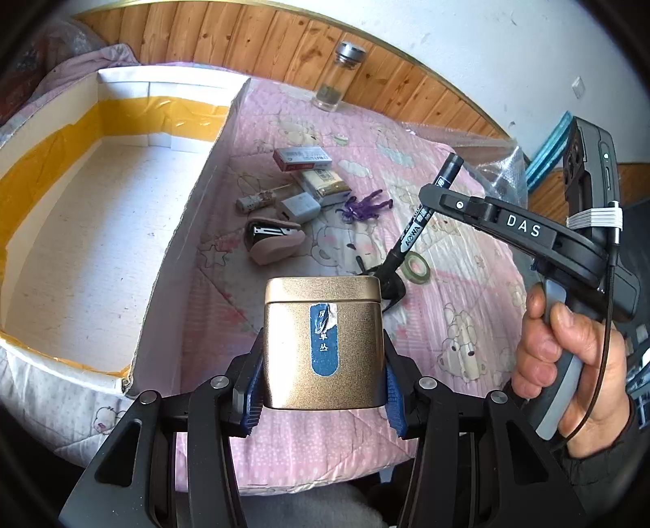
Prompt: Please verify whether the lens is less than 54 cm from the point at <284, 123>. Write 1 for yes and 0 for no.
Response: 1

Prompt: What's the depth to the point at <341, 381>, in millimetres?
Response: That's 83 mm.

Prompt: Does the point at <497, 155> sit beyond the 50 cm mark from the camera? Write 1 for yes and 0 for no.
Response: 1

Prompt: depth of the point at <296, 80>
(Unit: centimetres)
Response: About 55.4 cm from the camera.

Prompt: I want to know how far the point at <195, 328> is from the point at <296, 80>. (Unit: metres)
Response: 0.686 m

